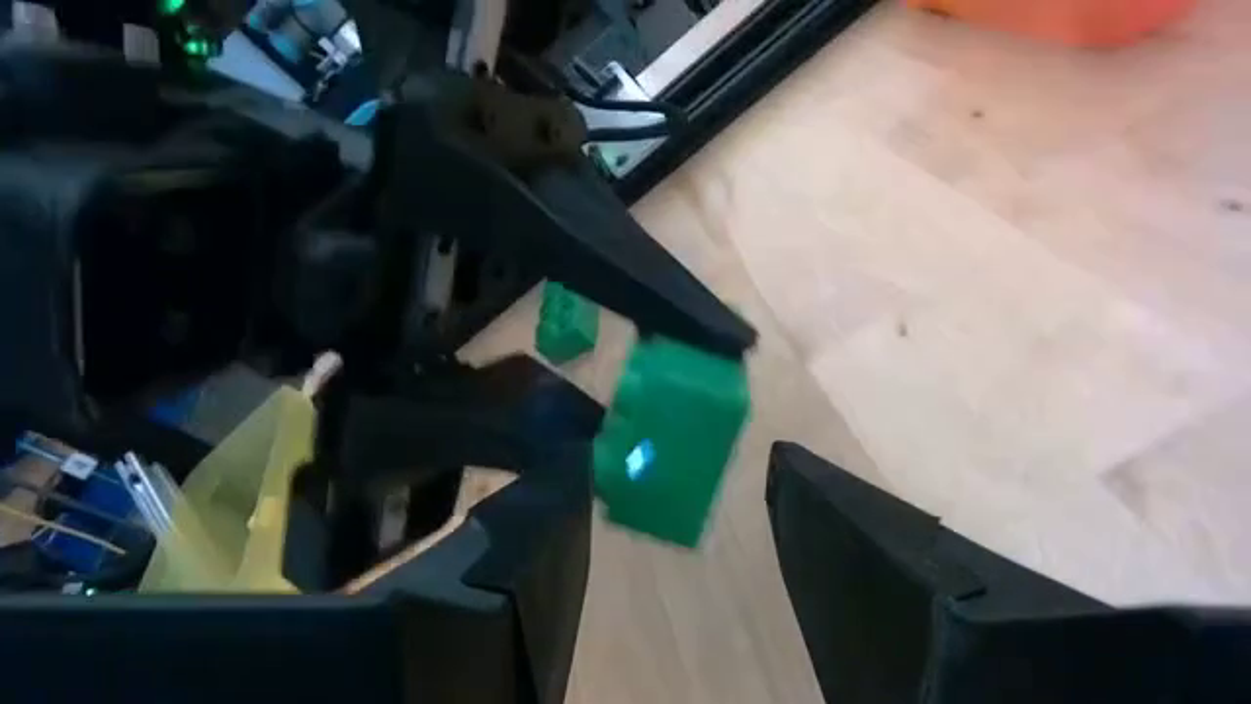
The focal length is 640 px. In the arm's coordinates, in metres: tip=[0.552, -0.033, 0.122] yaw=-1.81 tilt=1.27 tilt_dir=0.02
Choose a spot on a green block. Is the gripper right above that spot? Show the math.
Green block: at (675, 419)
Spot straight below the gripper: (688, 463)
Error right in the image ≈ 0.001 m
Error up in the image ≈ 0.007 m
Image right, in the arm's axes = (cos(yaw), sin(yaw)) = (cos(-1.81), sin(-1.81)) = (-0.237, -0.972)
Image up, in the arm's axes = (-sin(yaw), cos(yaw)) = (0.972, -0.237)
Move = error right × image right + error up × image up = 0.001 × (-0.237, -0.972) + 0.007 × (0.972, -0.237) = (0.007, -0.003) m
New position = tip + move = (0.552, -0.033) + (0.007, -0.003) = (0.559, -0.036) m
Distance to move = √(0.007² + (-0.003)²) = 0.008 m
Lined up (within 0.02 m)? 0.008 < 0.02, so yes
